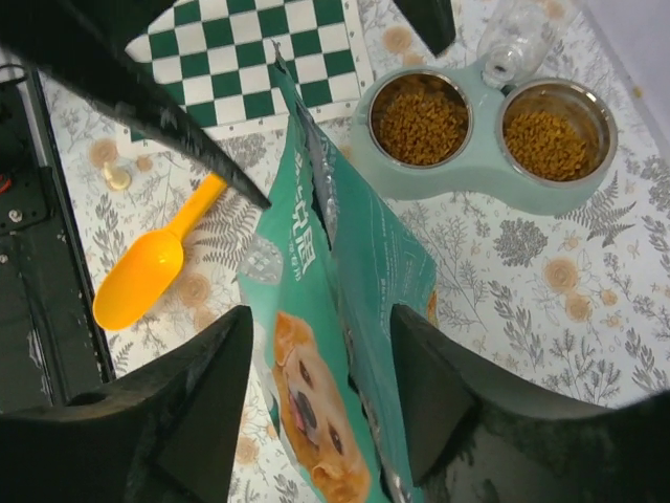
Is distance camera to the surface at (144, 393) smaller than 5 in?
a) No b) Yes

b) Yes

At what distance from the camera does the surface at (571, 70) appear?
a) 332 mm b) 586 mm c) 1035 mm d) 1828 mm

b) 586 mm

